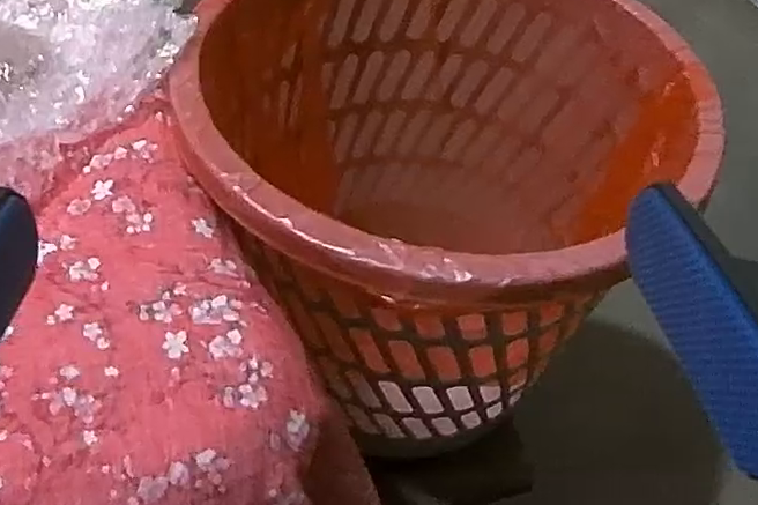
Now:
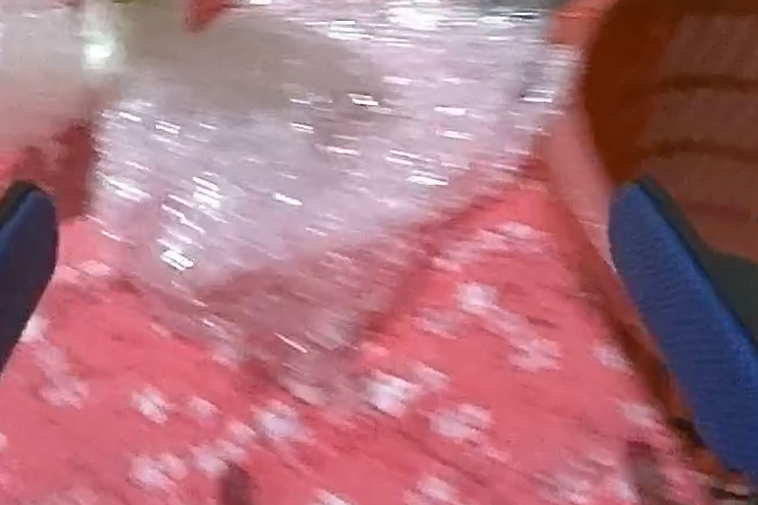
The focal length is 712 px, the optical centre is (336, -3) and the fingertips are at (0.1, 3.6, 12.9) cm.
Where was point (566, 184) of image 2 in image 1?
[177, 110]
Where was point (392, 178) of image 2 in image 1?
[48, 113]
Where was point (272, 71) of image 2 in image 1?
out of view
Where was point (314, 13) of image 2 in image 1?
[12, 9]
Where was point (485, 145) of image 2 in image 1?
[120, 87]
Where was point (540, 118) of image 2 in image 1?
[164, 67]
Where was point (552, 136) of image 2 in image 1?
[170, 79]
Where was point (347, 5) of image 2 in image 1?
[36, 1]
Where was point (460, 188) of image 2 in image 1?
[98, 117]
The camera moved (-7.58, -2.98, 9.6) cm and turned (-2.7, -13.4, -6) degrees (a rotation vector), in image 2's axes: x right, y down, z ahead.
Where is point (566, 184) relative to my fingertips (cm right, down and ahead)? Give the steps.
In image 1: (177, 110)
Lens distortion: too large to triangulate
Depth ~ 21.8 cm
Right of the camera ~ 7.5 cm
Down from the camera ~ 6.1 cm
From the fingertips = (right, down, depth) - fingertips = (7.5, 6.1, 21.8) - (0.1, 3.6, 12.9) = (7.4, 2.5, 8.9) cm
If I closed now, would that point be between the fingertips? no
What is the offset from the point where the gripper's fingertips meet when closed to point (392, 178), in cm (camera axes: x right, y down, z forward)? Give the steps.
In image 1: (48, 113)
Lens distortion: too large to triangulate
Depth ~ 21.0 cm
Right of the camera ~ 1.7 cm
Down from the camera ~ 5.5 cm
From the fingertips = (right, down, depth) - fingertips = (1.7, 5.5, 21.0) - (0.1, 3.6, 12.9) = (1.6, 1.9, 8.1) cm
If I closed now, would that point be between the fingertips? no
